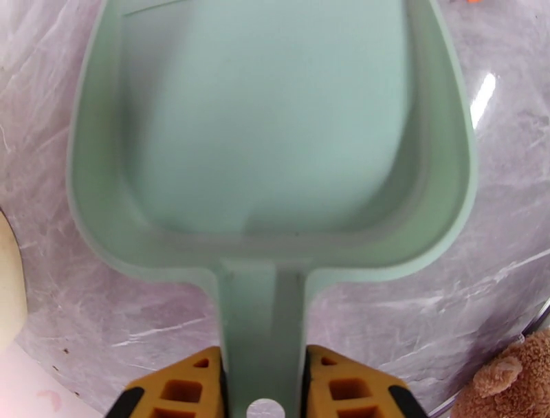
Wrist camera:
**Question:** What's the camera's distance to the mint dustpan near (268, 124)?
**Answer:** 11.4 centimeters.

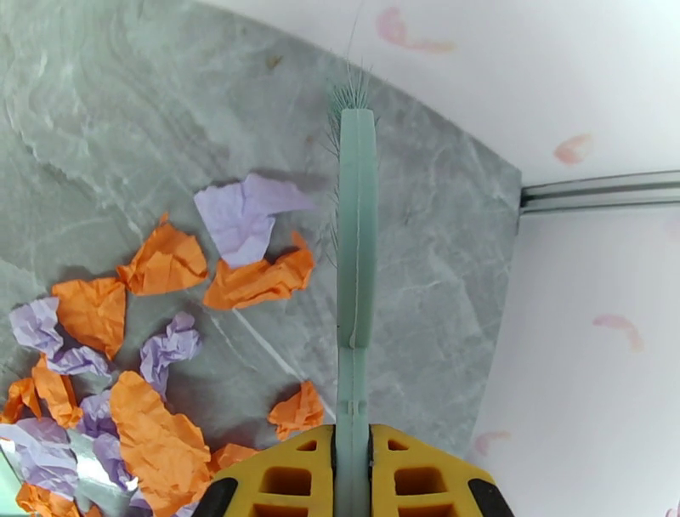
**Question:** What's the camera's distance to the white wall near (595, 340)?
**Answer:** 34.2 centimeters.

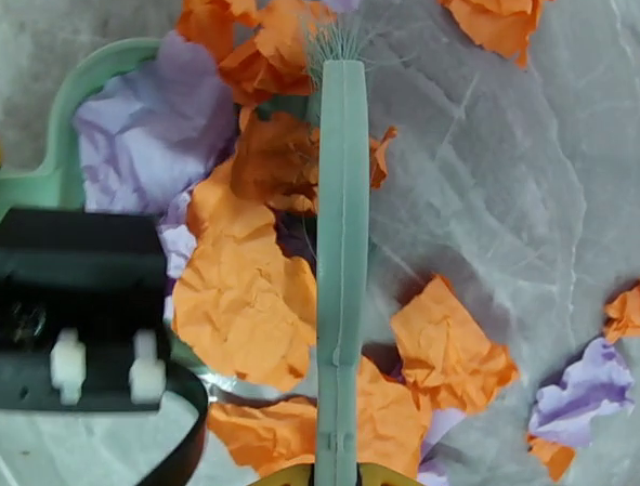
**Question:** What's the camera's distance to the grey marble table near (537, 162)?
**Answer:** 22.1 centimeters.

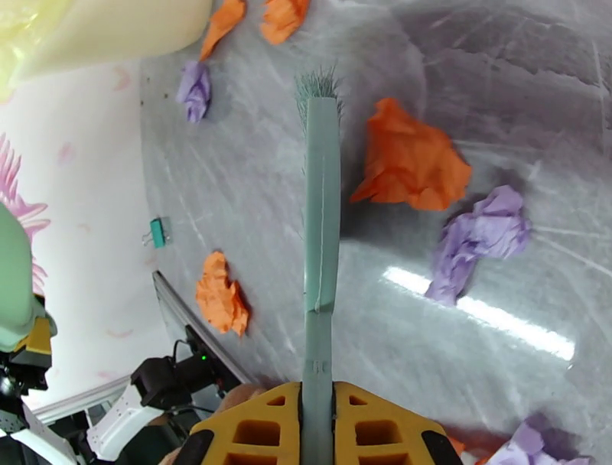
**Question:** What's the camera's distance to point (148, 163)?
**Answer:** 52.7 centimeters.

